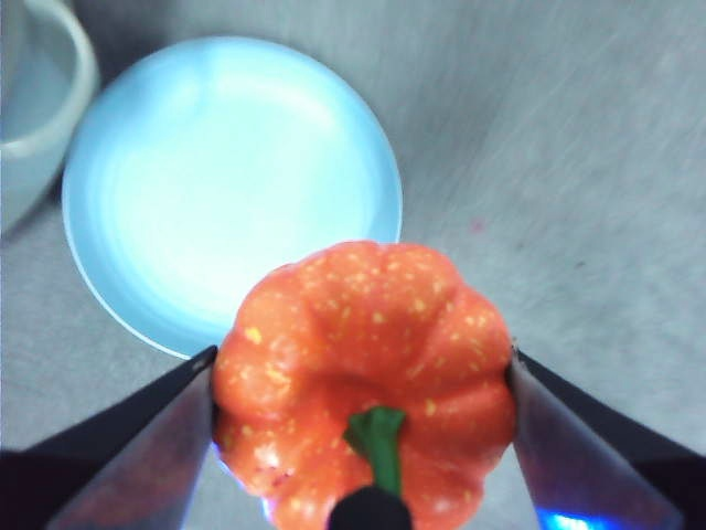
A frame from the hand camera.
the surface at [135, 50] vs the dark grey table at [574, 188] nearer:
The surface at [135, 50].
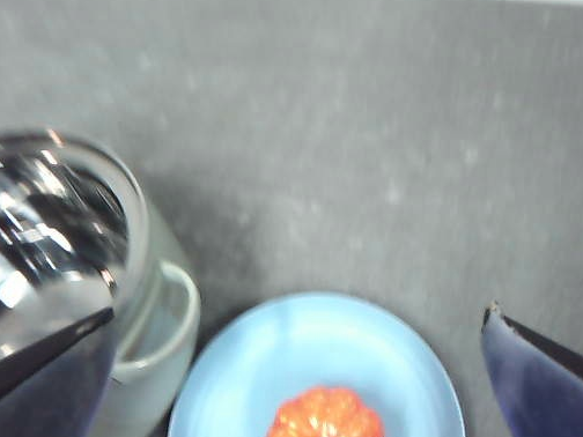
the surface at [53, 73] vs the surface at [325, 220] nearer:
The surface at [325, 220].
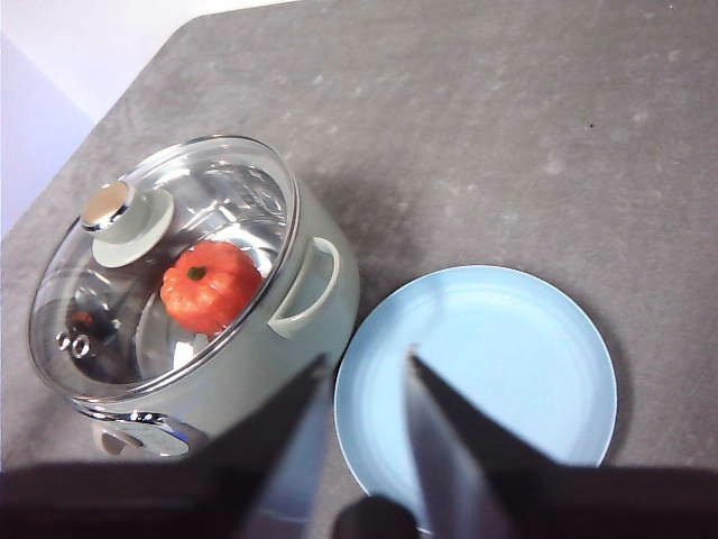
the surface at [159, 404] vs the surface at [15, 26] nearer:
The surface at [159, 404].
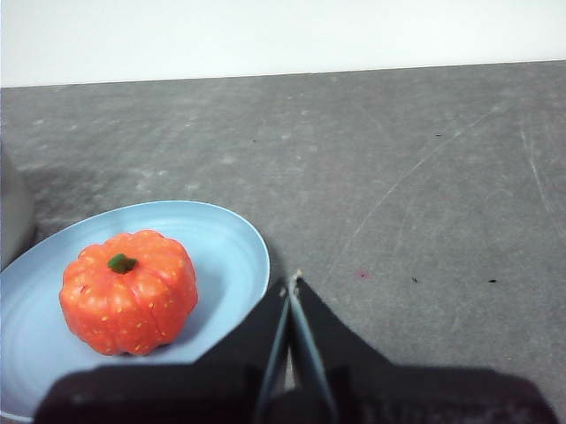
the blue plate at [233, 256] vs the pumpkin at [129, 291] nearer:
The pumpkin.
